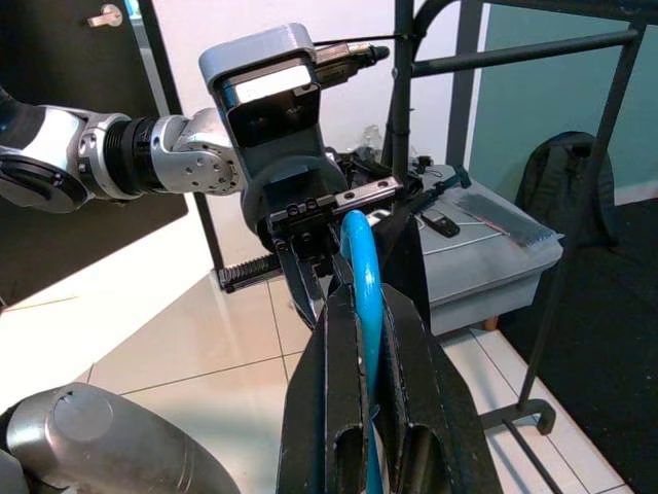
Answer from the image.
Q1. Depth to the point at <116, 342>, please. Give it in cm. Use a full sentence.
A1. Measured from the camera, the point at <116, 342> is 122.5 centimetres away.

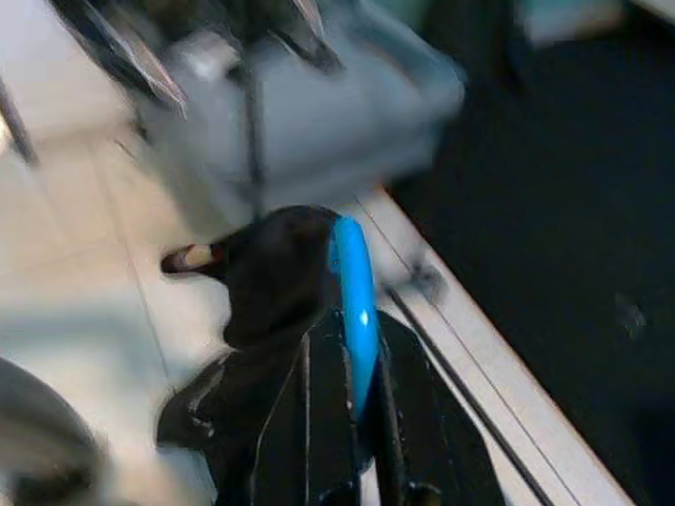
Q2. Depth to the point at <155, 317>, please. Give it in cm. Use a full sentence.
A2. Measured from the camera, the point at <155, 317> is 101.2 centimetres away.

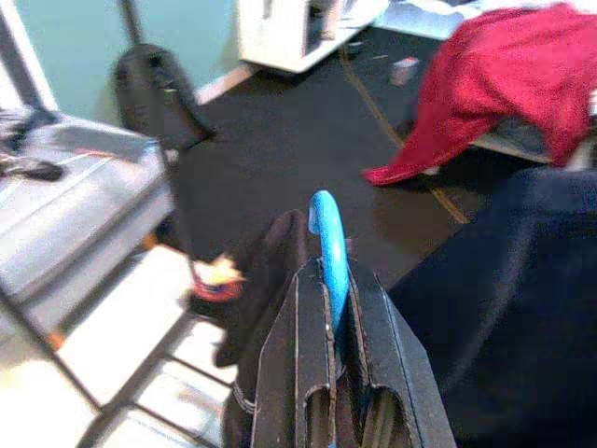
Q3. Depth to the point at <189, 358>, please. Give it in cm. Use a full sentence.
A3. Measured from the camera, the point at <189, 358> is 89.6 centimetres away.

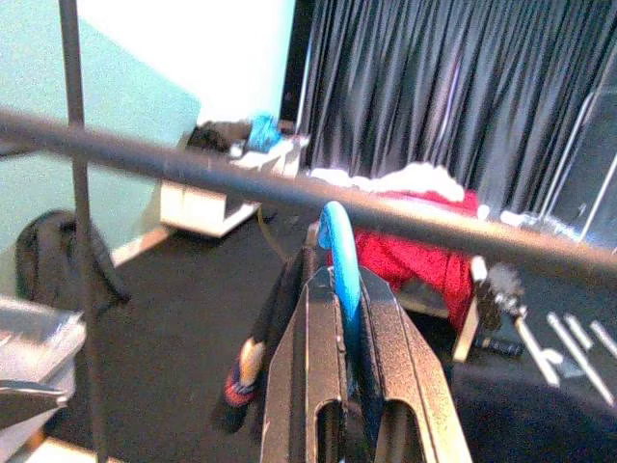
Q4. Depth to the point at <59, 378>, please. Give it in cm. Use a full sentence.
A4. Measured from the camera, the point at <59, 378> is 87.1 centimetres away.

